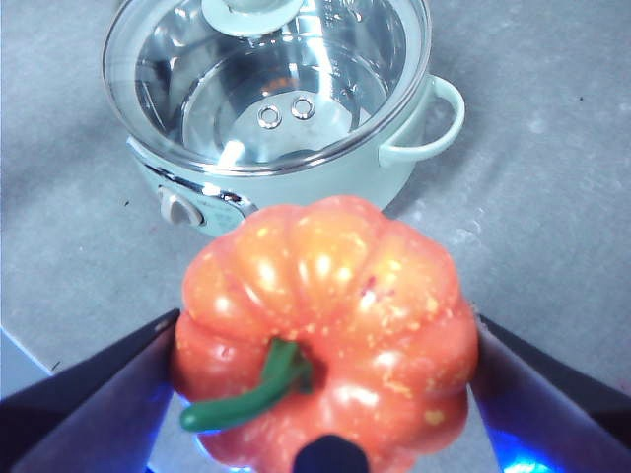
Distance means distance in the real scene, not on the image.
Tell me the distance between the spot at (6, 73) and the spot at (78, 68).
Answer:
0.094 meters
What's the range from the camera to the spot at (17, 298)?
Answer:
0.409 meters
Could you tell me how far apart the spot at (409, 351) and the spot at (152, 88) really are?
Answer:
0.353 meters
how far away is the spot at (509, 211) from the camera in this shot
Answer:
0.406 meters
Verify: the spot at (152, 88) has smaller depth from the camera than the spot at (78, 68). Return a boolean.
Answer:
True
